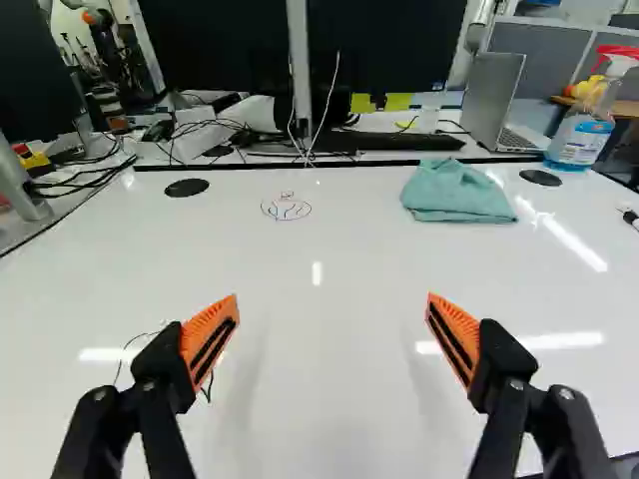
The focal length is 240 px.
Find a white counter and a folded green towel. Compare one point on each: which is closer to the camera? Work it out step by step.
White counter: pixel (311, 259), depth ≈ 33.7 cm
Folded green towel: pixel (458, 193), depth ≈ 44.1 cm
Compare the depths: 33.7 < 44.1
Closer to the camera: white counter
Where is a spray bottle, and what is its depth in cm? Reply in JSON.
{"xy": [584, 124], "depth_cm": 53.5}
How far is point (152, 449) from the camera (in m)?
0.08
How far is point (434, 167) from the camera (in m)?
0.50
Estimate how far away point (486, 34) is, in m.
1.54
